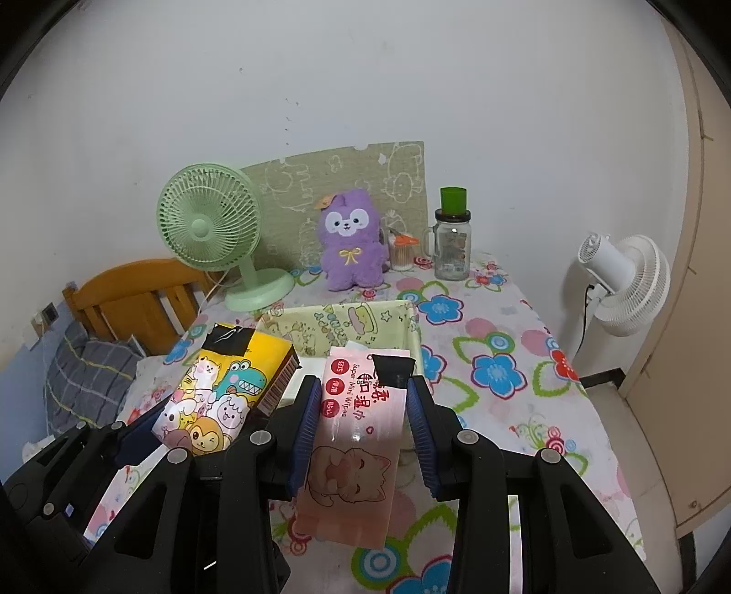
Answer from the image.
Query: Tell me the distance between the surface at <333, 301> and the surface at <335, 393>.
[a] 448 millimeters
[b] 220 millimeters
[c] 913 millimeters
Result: [a] 448 millimeters
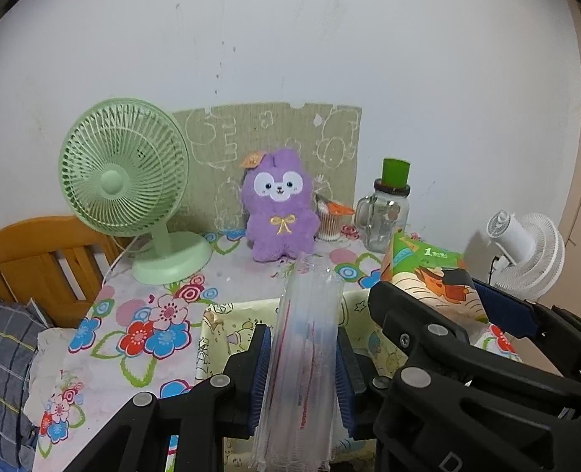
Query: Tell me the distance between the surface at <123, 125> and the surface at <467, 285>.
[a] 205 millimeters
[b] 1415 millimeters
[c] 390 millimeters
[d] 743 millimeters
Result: [c] 390 millimeters
